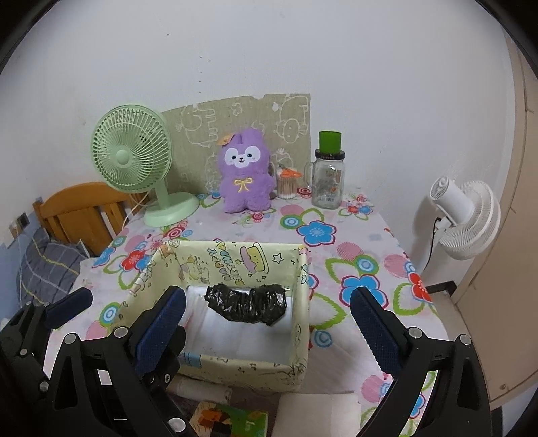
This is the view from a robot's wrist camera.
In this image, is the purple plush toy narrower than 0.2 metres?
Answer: yes
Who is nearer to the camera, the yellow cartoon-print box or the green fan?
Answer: the yellow cartoon-print box
